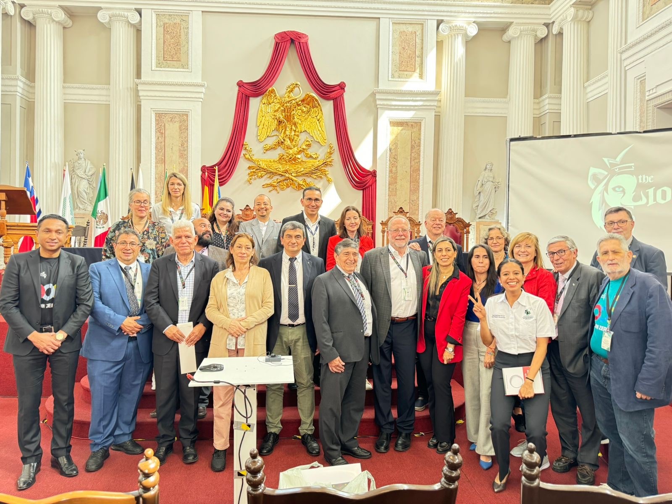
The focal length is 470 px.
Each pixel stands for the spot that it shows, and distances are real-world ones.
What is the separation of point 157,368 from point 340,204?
7.02 metres

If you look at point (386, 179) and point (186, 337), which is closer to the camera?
point (186, 337)

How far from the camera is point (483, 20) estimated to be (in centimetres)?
1007

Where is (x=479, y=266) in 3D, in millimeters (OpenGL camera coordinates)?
(1027, -107, -3379)

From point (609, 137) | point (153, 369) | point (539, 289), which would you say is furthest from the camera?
point (609, 137)

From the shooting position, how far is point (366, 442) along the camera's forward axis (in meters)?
3.74

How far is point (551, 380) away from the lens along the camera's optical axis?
129 inches

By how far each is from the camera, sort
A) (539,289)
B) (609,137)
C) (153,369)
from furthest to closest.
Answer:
(609,137)
(153,369)
(539,289)

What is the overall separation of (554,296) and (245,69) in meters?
8.41

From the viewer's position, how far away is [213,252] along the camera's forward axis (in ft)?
13.1

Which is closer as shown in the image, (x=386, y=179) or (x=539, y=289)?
(x=539, y=289)

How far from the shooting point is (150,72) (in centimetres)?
952

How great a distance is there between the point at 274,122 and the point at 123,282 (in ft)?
23.4

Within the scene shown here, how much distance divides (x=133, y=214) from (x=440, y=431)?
2902 mm

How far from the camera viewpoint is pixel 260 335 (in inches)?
130

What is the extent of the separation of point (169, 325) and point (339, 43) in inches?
326

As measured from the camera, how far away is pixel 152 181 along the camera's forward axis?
31.6ft

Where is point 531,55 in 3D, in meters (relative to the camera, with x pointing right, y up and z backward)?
(4.27, 4.30, -10.27)

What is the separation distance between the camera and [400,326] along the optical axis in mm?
3520

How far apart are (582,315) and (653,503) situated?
188cm

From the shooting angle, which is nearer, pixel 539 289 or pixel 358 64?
pixel 539 289

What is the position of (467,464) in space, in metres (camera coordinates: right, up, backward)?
(0.95, -1.53, -3.38)

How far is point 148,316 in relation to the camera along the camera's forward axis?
333 cm
